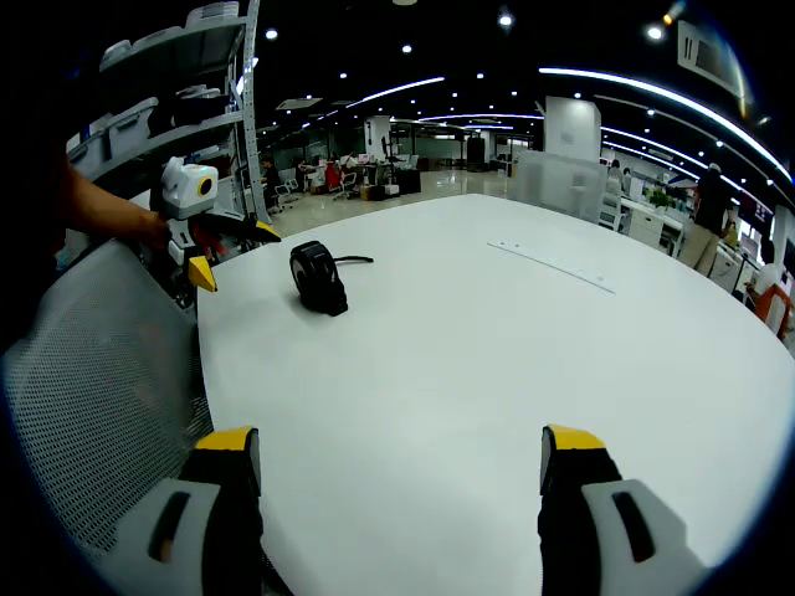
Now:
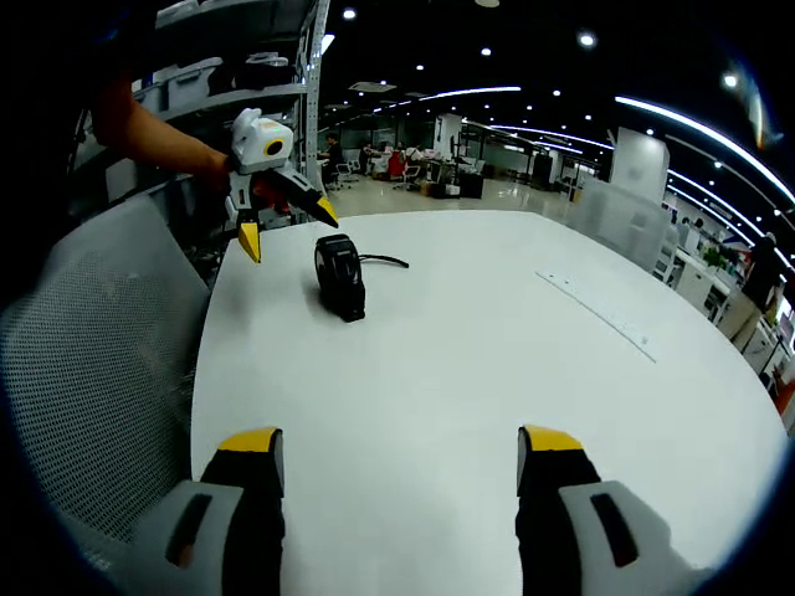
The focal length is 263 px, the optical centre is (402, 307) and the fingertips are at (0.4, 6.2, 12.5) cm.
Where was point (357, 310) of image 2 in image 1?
[341, 303]
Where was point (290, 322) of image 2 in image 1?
[279, 329]
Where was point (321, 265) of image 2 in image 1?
[299, 271]
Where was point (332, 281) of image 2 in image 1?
[312, 283]
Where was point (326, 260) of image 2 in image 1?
[304, 265]
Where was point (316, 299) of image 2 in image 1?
[298, 305]
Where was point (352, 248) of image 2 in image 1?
[325, 251]
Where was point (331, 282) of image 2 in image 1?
[310, 285]
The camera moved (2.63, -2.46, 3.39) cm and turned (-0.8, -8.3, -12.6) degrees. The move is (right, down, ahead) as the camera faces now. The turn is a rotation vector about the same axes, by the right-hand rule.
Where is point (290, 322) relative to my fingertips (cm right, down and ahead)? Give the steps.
In image 1: (279, 329)
Lens distortion: small
With the camera's turn undone = (279, 329) rotated by (0.8, 8.3, 12.6) degrees = (321, 302)
Disparity in x = 321 - 290 = 31 px
Pixels from centre = 321 - 402 = -81 px
Depth = (focal length * move right - pixels from centre * move ahead) / disparity = (263 * 2.63 - (-81) * 3.39) / 31 = (691.69 - (-274.59)) / 31 = 966.28 / 31 = 31.2 cm
Right of the camera: about -14.2 cm
Down from the camera: about 1.9 cm
From the fingertips = (right, down, depth) - fingertips = (-14.2, 1.9, 31.2) - (0.4, 6.2, 12.5) = (-14.6, -4.3, 18.7) cm
Between the fingers? no
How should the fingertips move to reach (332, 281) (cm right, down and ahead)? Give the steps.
In image 1: (312, 283)
Lens distortion: small
With the camera's turn undone = (312, 283) rotated by (0.8, 8.3, 12.6) degrees = (360, 266)
Disparity in x = 360 - 332 = 28 px
Pixels from centre = 360 - 402 = -42 px
Depth = (focal length * move right - pixels from centre * move ahead) / disparity = (263 * 2.63 - (-42) * 3.39) / 28 = (691.69 - (-142.38)) / 28 = 834.07 / 28 = 29.8 cm
Right of the camera: about -8.1 cm
Down from the camera: about -3.0 cm
From the fingertips = (right, down, depth) - fingertips = (-8.1, -3.0, 29.8) - (0.4, 6.2, 12.5) = (-8.5, -9.2, 17.3) cm
Between the fingers? no
